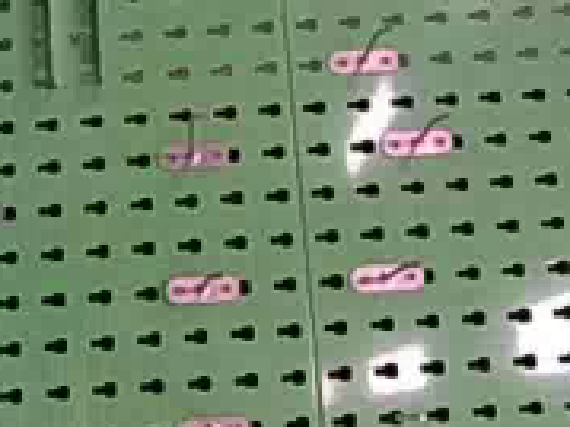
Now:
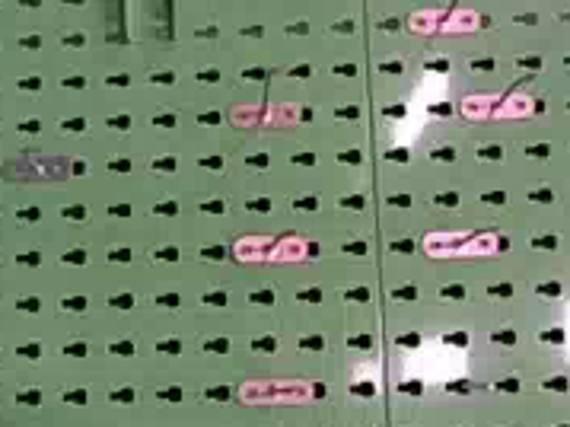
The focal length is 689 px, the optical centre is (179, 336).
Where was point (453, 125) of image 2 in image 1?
[377, 162]
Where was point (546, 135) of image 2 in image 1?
[465, 169]
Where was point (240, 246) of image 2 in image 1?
[173, 287]
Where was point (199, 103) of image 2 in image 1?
[128, 146]
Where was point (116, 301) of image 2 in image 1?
[51, 345]
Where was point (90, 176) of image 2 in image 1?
[22, 222]
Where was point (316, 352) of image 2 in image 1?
[252, 389]
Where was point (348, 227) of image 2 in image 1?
[279, 265]
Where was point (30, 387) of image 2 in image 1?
out of view
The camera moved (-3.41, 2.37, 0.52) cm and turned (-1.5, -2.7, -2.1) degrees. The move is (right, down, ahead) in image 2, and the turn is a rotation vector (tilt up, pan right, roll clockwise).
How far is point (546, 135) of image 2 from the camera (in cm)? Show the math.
Same point in image 1: (465, 169)
Lens distortion: small
Corrected for the turn = (465, 169) rotated by (1.5, 2.7, 2.1) degrees = (512, 158)
Disparity in x = 512 - 546 = -34 px
Pixels from centre = 512 - 179 = 333 px
Depth = (focal length * move right - pixels from centre * move ahead) / disparity = (689 * (-3.41) - 333 * 0.52) / (-34) = (-2349.49 - 173.16) / (-34) = -2522.65 / (-34) = 74.2 cm
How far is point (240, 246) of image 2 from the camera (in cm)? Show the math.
Same point in image 1: (173, 287)
Lens distortion: small
Corrected for the turn = (173, 287) rotated by (1.5, 2.7, 2.1) degrees = (208, 269)
Disparity in x = 208 - 240 = -32 px
Pixels from centre = 208 - 179 = 29 px
Depth = (focal length * move right - pixels from centre * move ahead) / disparity = (689 * (-3.41) - 29 * 0.52) / (-32) = (-2349.49 - 15.08) / (-32) = -2364.57 / (-32) = 73.9 cm
